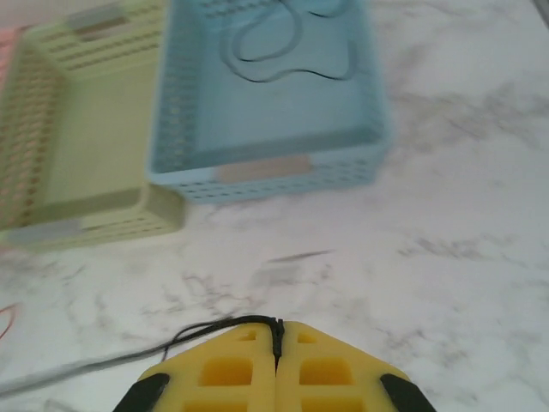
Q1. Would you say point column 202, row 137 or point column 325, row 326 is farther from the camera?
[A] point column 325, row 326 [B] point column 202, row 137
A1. B

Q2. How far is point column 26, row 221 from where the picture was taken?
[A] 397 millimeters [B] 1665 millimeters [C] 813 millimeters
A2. A

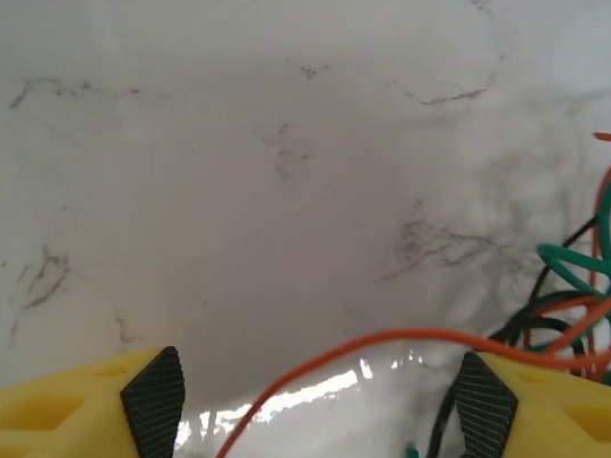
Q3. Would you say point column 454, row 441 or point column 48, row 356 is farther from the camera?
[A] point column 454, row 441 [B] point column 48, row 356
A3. A

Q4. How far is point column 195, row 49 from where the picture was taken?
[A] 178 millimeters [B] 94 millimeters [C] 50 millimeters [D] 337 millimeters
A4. B

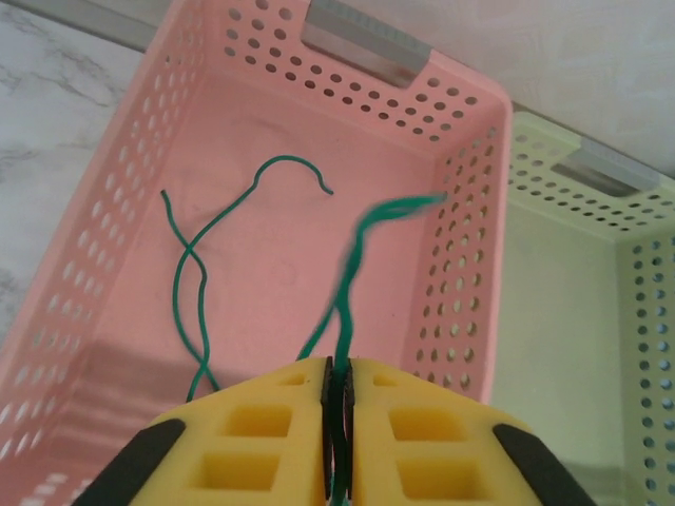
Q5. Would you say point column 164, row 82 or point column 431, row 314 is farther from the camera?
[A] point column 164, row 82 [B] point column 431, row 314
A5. B

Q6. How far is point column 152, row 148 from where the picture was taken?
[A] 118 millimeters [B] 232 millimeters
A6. B

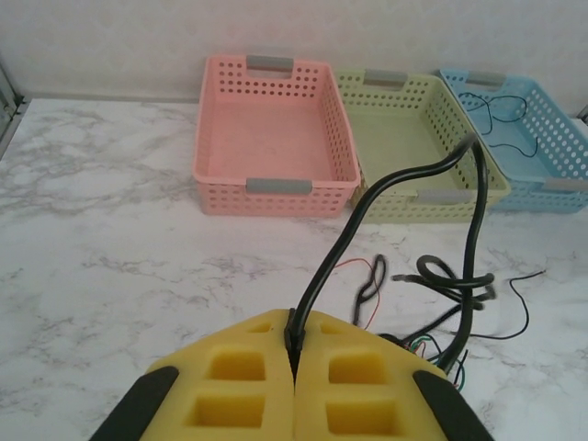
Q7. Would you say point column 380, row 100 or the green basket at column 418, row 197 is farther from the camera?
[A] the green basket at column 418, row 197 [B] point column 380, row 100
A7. B

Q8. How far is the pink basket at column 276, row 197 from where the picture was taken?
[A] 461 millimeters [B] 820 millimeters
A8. A

